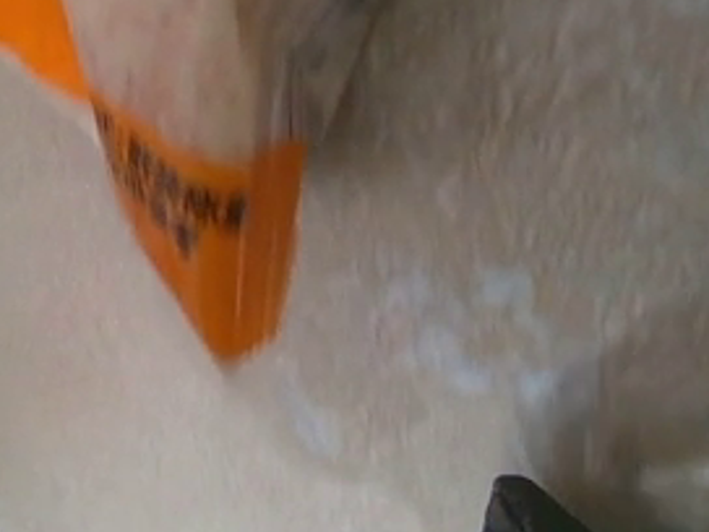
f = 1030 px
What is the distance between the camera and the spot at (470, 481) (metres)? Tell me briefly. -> 0.106 metres.
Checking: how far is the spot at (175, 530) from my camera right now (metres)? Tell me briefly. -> Roughly 0.146 metres from the viewpoint.
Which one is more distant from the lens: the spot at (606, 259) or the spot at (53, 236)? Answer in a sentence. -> The spot at (53, 236) is further away.
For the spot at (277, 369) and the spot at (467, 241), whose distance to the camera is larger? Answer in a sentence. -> That's the spot at (277, 369).
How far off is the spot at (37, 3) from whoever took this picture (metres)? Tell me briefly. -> About 0.107 metres.
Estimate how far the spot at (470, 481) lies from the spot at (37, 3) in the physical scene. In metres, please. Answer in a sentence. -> It's about 0.067 metres.
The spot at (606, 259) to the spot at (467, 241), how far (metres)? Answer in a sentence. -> I get 0.013 metres.
